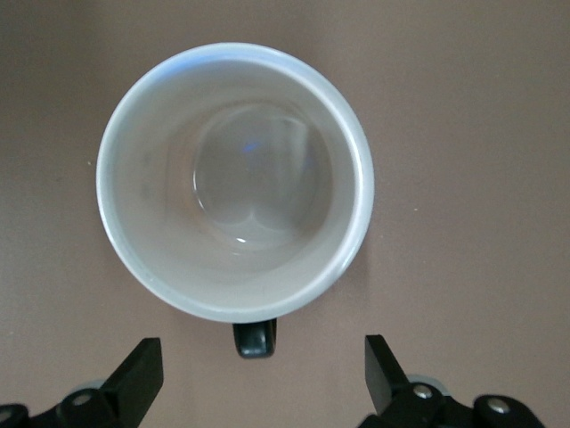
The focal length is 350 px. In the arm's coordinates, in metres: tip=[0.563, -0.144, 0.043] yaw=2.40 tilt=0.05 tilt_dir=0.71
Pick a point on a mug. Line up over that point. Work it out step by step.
Mug: pixel (233, 183)
Going straight down, the gripper lands at: (264, 341)
Offset right in the image ≈ -0.020 m
Offset up in the image ≈ 0.072 m
Image right, in the arm's axes = (cos(yaw), sin(yaw)) = (cos(2.40), sin(2.40)) = (-0.737, 0.675)
Image up, in the arm's axes = (-sin(yaw), cos(yaw)) = (-0.675, -0.737)
Move = offset right × image right + offset up × image up = -0.020 × (-0.737, 0.675) + 0.072 × (-0.675, -0.737) = (-0.034, -0.067) m
Goal = tip + move = (0.563, -0.144) + (-0.034, -0.067) = (0.529, -0.211) m
Distance to move = √((-0.034)² + (-0.067)²) = 0.075 m
Lined up to begin with (within 0.02 m)? 0.075 ≥ 0.02, so no
